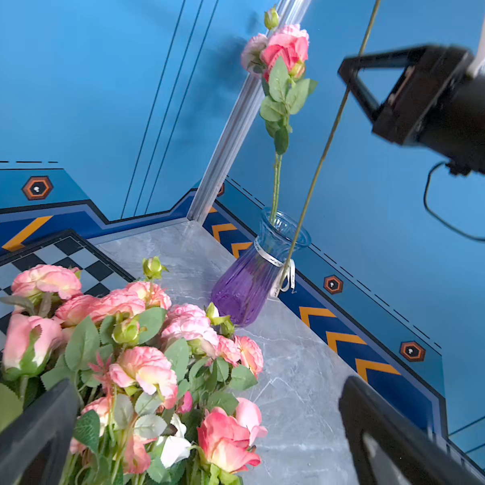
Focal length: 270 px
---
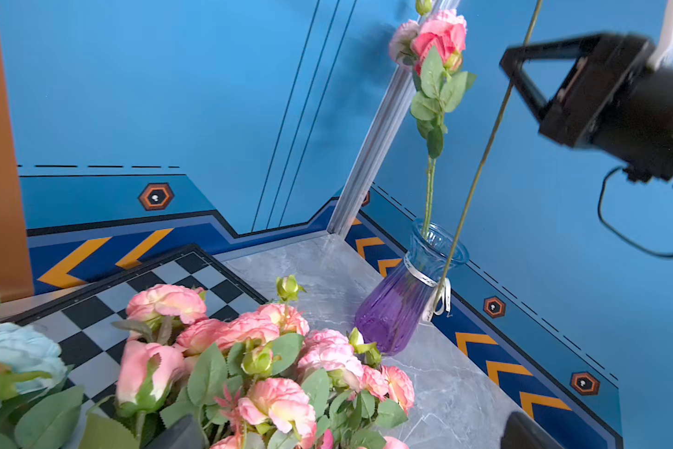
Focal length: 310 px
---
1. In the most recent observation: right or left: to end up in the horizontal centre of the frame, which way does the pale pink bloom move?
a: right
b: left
a
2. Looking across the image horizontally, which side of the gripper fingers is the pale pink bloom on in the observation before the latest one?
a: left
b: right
a
